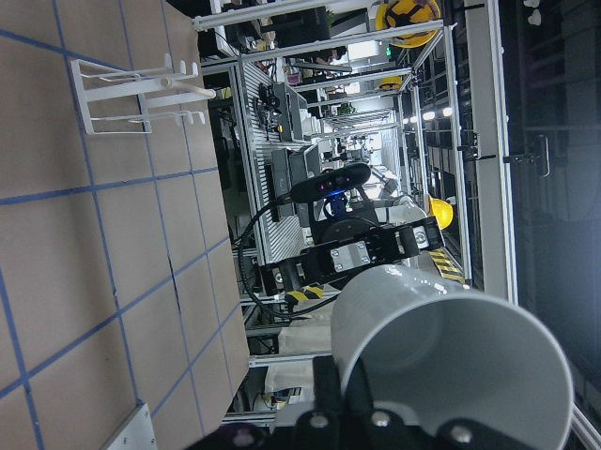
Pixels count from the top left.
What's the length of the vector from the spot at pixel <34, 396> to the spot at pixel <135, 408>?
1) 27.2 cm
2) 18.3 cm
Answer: 1
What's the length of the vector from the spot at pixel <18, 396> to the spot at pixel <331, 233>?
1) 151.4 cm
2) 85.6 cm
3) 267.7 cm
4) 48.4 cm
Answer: 4
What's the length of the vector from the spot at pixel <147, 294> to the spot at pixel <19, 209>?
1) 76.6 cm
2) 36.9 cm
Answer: 2
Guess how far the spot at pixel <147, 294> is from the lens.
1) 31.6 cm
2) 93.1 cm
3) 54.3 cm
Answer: 2
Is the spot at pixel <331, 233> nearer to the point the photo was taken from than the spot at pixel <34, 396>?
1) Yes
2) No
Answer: 1
